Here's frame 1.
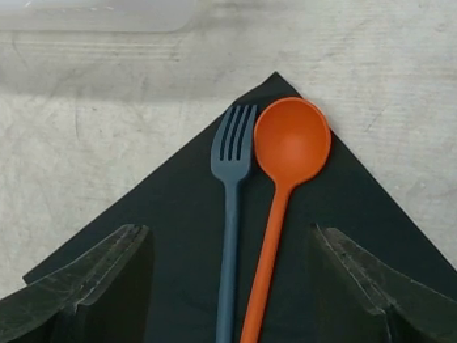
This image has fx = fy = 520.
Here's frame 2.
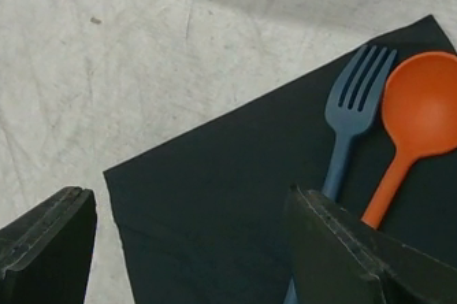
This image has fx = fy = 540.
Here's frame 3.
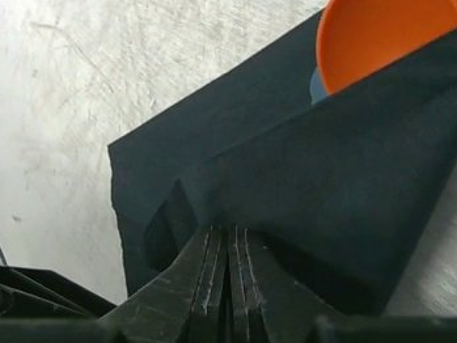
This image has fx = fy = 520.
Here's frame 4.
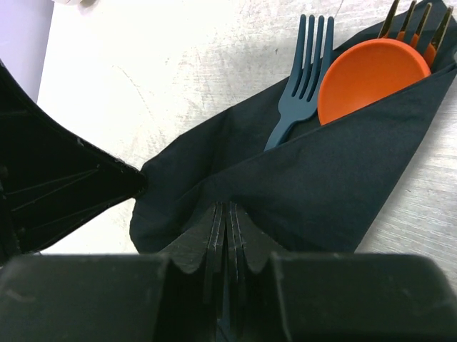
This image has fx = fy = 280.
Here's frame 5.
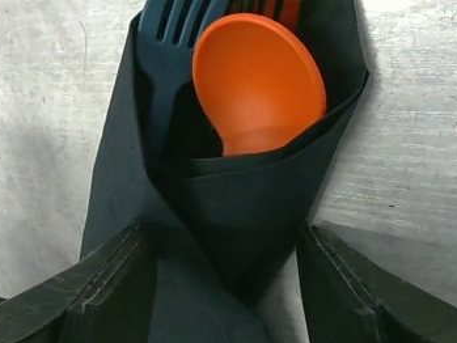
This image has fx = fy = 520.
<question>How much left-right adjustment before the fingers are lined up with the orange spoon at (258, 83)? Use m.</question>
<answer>To be in line with the orange spoon at (258, 83), the fingertips should slide 0.010 m to the right.</answer>
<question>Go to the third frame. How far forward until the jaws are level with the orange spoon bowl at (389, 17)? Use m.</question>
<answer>The approach depth from the fingertips to the orange spoon bowl at (389, 17) is about 0.029 m.</answer>
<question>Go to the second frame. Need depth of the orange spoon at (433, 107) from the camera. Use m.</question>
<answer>The estimated depth of the orange spoon at (433, 107) from the camera is 0.231 m.</answer>
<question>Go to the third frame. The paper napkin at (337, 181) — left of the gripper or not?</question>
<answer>nope</answer>
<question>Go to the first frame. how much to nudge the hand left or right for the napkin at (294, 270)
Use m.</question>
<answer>Centering the tool tip on the napkin at (294, 270) calls for a sideways translation of 0.036 m to the right.</answer>
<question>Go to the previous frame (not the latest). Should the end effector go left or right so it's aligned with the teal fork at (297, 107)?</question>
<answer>Relative to the gripper, the teal fork at (297, 107) is on the right.</answer>
